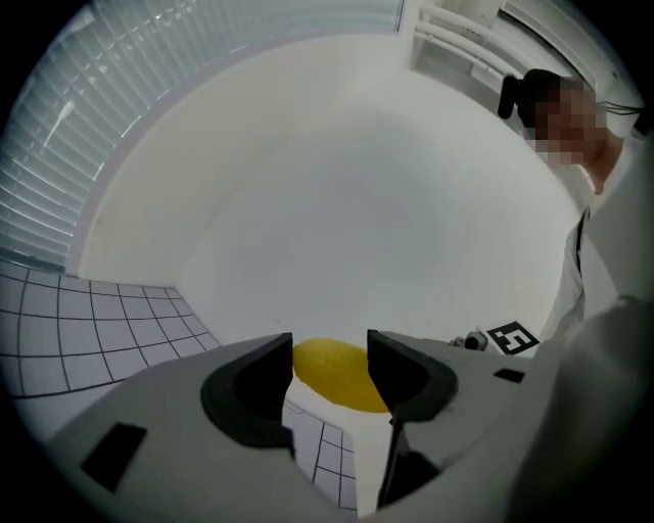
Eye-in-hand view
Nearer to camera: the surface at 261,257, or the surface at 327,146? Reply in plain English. Closer: the surface at 261,257
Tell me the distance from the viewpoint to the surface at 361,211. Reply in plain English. It's 14.3 in away.
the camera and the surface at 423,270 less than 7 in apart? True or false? false
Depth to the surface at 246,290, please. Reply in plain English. The camera is 12.9 in from the surface at 246,290.
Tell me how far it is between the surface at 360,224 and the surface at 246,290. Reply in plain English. I get 12.1 in.
